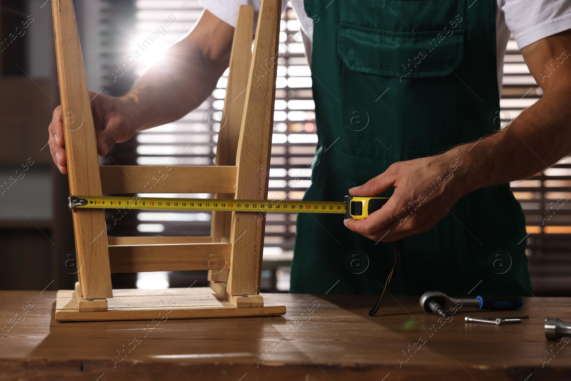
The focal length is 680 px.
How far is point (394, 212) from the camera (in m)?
0.827
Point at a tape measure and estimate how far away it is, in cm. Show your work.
Position in the image: (247, 206)
Edges: (69, 197), (400, 240)
Size in pixels = sqrt((400 - 69)^2 + (240 - 197)^2) = 334 px
True size: about 41.8 cm
Distance from the camera = focal length * true size / size in pixels = 680 * 41.8 / 334 = 85.1 cm
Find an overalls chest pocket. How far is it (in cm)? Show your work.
Position in the image: (401, 89)
Edges: (399, 32), (401, 159)
Size in pixels = sqrt((401 - 399)^2 + (159 - 32)^2) = 127 px
True size: about 19.3 cm
Distance from the camera = focal length * true size / size in pixels = 680 * 19.3 / 127 = 103.3 cm
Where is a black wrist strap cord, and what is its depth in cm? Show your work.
Position in the image: (390, 275)
Edges: (373, 316), (402, 241)
Size in pixels = sqrt((402 - 373)^2 + (316 - 241)^2) = 80 px
True size: about 10.4 cm
Distance from the camera = focal length * true size / size in pixels = 680 * 10.4 / 80 = 88.4 cm
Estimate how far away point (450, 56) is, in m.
1.025
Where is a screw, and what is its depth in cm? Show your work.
Position in the image: (493, 321)
Edges: (464, 320), (521, 321)
Size in pixels = sqrt((521 - 464)^2 + (321 - 320)^2) = 57 px
True size: about 6.8 cm
Distance from the camera = focal length * true size / size in pixels = 680 * 6.8 / 57 = 81.1 cm
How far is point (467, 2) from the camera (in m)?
1.026
